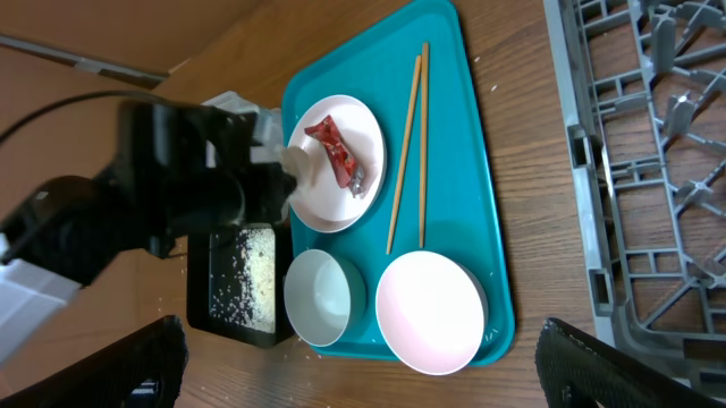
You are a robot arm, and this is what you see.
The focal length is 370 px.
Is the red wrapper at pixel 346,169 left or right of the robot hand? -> left
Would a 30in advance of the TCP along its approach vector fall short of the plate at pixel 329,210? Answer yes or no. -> No.
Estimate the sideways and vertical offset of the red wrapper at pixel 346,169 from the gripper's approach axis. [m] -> left by 0.019 / down by 0.082
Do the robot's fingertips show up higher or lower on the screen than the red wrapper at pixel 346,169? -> Lower.
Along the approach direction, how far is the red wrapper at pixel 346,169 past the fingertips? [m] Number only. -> 0.363
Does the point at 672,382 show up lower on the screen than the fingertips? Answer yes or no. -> Yes.
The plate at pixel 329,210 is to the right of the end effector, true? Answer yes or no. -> No.
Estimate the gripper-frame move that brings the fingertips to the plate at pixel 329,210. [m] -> left by 0.045 / down by 0.151 / forward by 0.388
